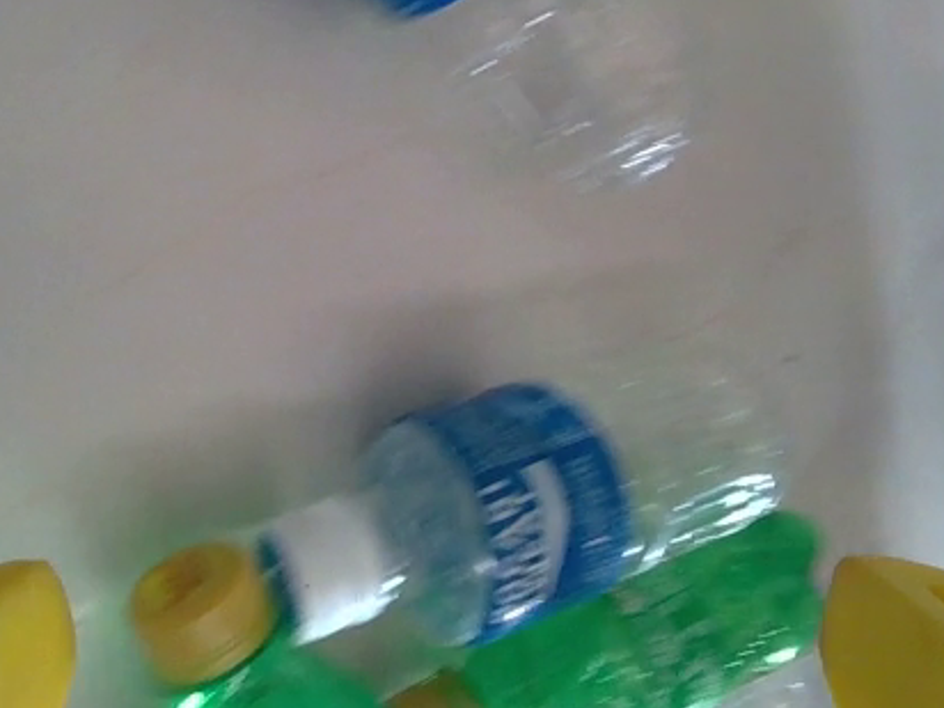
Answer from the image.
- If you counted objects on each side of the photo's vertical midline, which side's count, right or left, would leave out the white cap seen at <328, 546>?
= right
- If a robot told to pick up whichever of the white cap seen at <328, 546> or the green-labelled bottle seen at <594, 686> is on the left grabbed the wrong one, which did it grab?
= the green-labelled bottle
